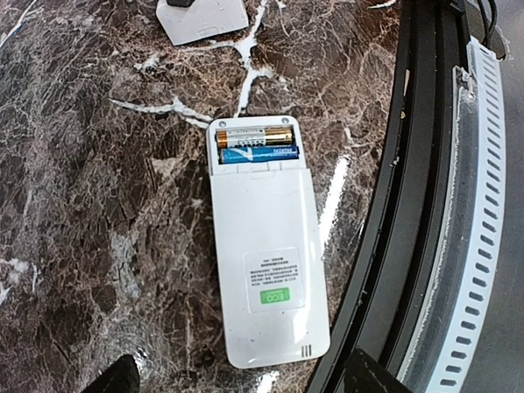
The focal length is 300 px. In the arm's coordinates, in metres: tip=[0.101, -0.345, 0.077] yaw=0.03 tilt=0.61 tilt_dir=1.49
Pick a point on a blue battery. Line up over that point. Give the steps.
Blue battery: pixel (264, 153)
Where the gripper would land: (235, 338)
Error right in the picture ≈ 0.018 m
Error up in the picture ≈ 0.096 m
Picture right, in the arm's axes = (cos(yaw), sin(yaw)) = (cos(0.03), sin(0.03)) = (1.000, 0.030)
Picture up, in the arm's axes = (-sin(yaw), cos(yaw)) = (-0.030, 1.000)
Move = error right × picture right + error up × picture up = 0.018 × (1.000, 0.030) + 0.096 × (-0.030, 1.000) = (0.015, 0.097) m
Goal = tip + move = (0.101, -0.345) + (0.015, 0.097) = (0.116, -0.248) m
Length of the move = √(0.015² + 0.097²) = 0.098 m
Lined up before the move (within 0.02 m)? 0.098 ≥ 0.02, so no
